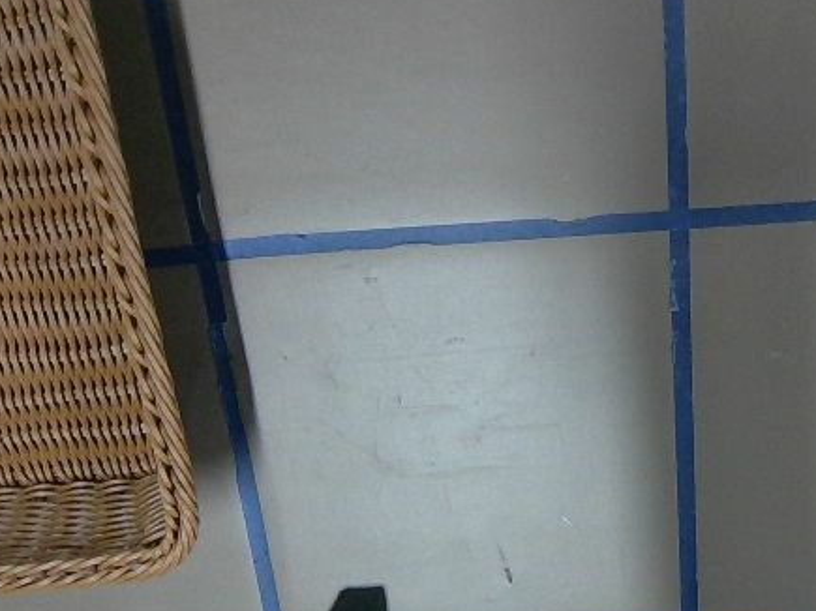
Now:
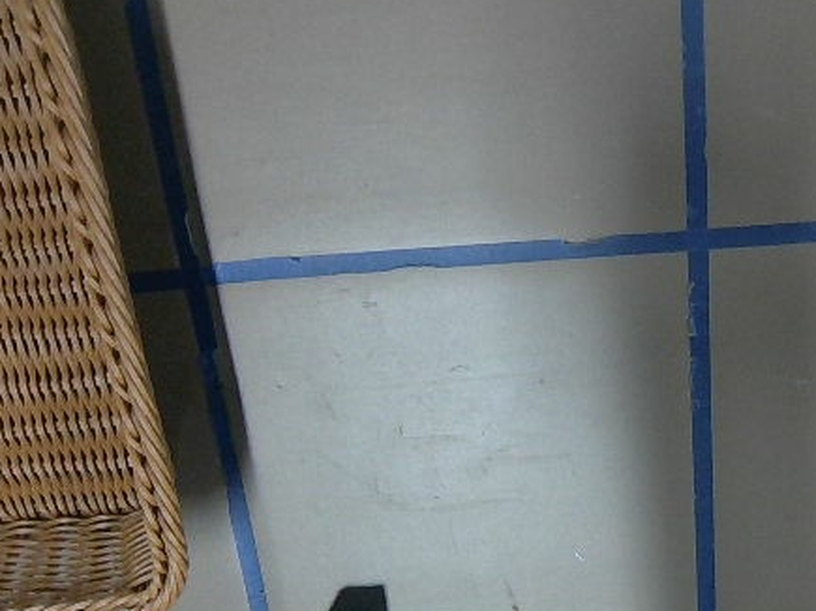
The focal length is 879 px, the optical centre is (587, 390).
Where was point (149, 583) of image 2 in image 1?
[162, 540]
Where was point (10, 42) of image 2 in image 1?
[36, 30]
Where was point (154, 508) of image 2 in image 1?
[168, 468]
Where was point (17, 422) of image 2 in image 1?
[37, 390]
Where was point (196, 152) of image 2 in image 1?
[208, 135]
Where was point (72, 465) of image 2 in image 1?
[88, 431]
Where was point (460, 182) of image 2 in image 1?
[456, 164]
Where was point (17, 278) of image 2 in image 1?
[39, 253]
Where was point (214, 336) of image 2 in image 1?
[224, 309]
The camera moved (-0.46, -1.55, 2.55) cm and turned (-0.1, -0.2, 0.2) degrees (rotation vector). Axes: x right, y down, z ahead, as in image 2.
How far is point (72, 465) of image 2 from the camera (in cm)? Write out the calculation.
In image 1: (88, 431)
Lens distortion: small
Corrected for the turn = (88, 431) rotated by (0.1, 0.2, -0.2) degrees = (92, 431)
Shift in y = 431 - 465 = -34 px
Pixels from centre = 431 - 390 = 41 px
Depth = (focal length * move down - pixels from centre * move ahead) / shift = (879 * (-1.55) - 41 * 2.55) / (-34) = (-1362.45 - 104.55) / (-34) = -1467 / (-34) = 43.1 cm
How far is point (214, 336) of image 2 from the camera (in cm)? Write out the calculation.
In image 1: (224, 309)
Lens distortion: small
Corrected for the turn = (224, 309) rotated by (0.1, 0.2, -0.2) degrees = (227, 309)
Shift in y = 309 - 336 = -27 px
Pixels from centre = 309 - 390 = -81 px
Depth = (focal length * move down - pixels from centre * move ahead) / shift = (879 * (-1.55) - (-81) * 2.55) / (-27) = (-1362.45 - (-206.55)) / (-27) = -1155.9 / (-27) = 42.8 cm
